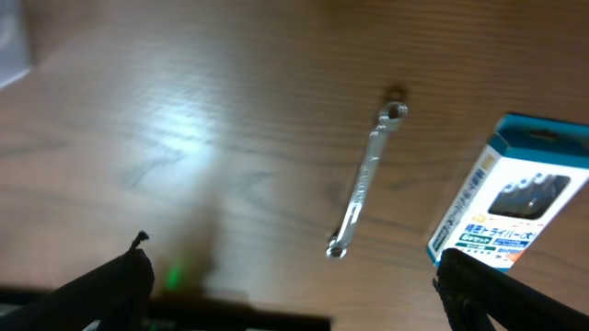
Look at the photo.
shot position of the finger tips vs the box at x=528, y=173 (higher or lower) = lower
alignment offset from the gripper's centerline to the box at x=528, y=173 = right: 17.8 cm, down: 2.8 cm
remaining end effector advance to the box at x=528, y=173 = 12.9 cm
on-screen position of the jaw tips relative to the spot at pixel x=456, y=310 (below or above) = above
